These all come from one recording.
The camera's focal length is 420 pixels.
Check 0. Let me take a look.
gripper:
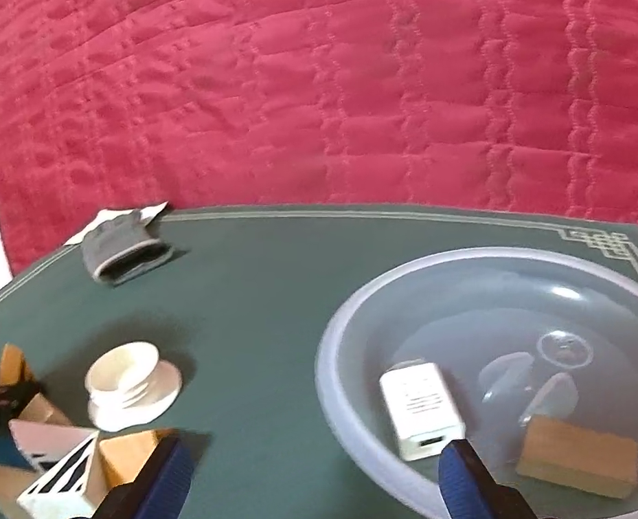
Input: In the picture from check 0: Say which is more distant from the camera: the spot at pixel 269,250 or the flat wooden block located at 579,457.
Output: spot at pixel 269,250
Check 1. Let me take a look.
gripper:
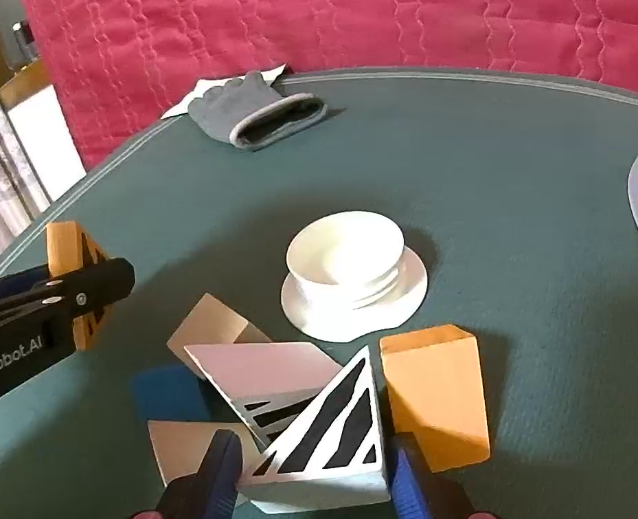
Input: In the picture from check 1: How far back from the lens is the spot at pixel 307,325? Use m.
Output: 0.173
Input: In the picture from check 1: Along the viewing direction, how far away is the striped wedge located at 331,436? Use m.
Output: 0.104
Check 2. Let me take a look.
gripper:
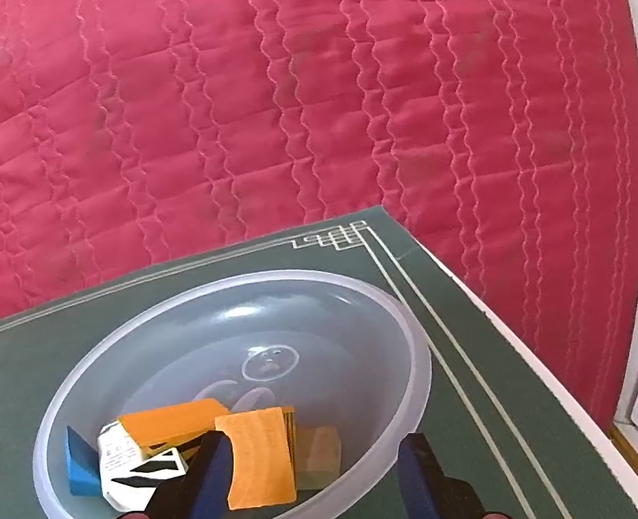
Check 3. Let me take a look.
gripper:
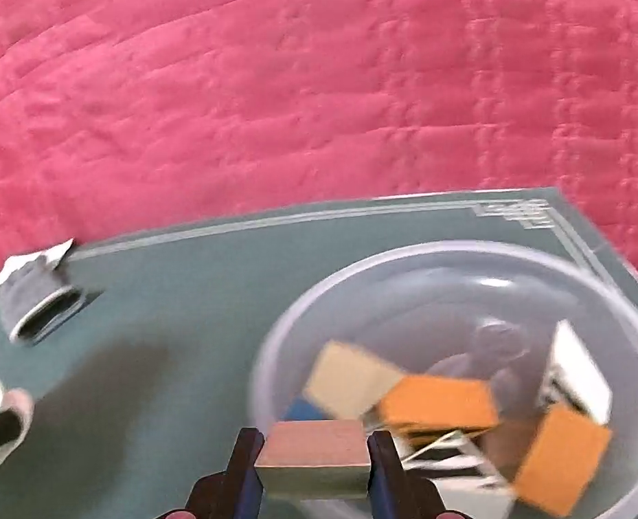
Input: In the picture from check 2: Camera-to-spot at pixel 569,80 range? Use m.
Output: 0.482
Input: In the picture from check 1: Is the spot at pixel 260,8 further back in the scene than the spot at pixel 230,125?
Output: Yes
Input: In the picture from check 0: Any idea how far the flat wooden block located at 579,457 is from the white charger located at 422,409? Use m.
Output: 0.078
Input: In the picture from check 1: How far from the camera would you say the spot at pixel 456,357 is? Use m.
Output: 0.116
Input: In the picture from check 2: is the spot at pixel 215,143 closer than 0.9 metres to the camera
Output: Yes
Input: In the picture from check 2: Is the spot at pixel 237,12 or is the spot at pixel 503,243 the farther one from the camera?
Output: spot at pixel 503,243
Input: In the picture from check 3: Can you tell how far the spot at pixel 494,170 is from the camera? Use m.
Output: 0.460
